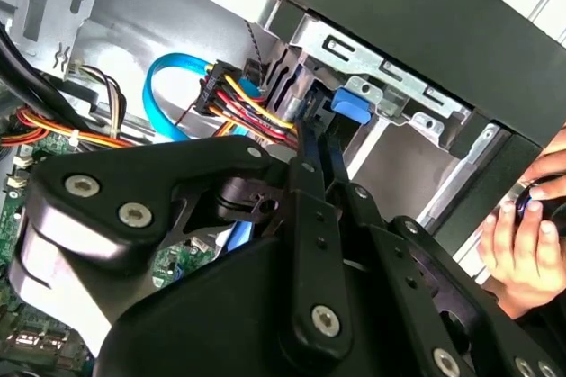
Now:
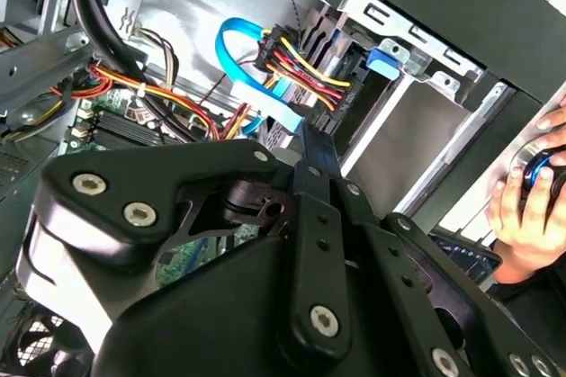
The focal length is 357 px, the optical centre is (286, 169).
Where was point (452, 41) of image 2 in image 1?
[431, 78]
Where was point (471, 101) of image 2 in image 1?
[458, 145]
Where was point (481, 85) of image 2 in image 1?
[469, 127]
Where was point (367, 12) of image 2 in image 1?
[327, 46]
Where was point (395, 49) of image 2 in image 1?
[365, 88]
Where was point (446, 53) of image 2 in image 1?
[426, 92]
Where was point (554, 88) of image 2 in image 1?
[554, 131]
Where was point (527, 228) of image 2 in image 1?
[520, 266]
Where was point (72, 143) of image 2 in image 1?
[11, 193]
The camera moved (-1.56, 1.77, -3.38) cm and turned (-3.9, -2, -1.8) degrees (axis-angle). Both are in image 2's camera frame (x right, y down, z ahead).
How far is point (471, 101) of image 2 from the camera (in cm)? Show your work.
Match in image 1: (458, 145)
Lens distortion: small
Corrected for the turn = (458, 145) rotated by (3.9, 2, 1.8) degrees = (476, 126)
Disparity in y = 126 - 101 = 25 px
Pixels from centre = 126 - 169 = -43 px
Depth = (focal length * move down - pixels from centre * move ahead) / disparity = (357 * 1.77 - (-43) * (-3.38)) / 25 = (631.89 - 145.34) / 25 = 486.55 / 25 = 19.5 cm
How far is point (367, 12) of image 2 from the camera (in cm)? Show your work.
Match in image 1: (327, 46)
Lens distortion: small
Corrected for the turn = (327, 46) rotated by (3.9, 2, 1.8) degrees = (345, 19)
Disparity in x = 345 - 367 = -22 px
Pixels from centre = 345 - 286 = 59 px
Depth = (focal length * move right - pixels from centre * move ahead) / disparity = (357 * (-1.56) - 59 * (-3.38)) / (-22) = (-556.92 - (-199.42)) / (-22) = -357.5 / (-22) = 16.2 cm
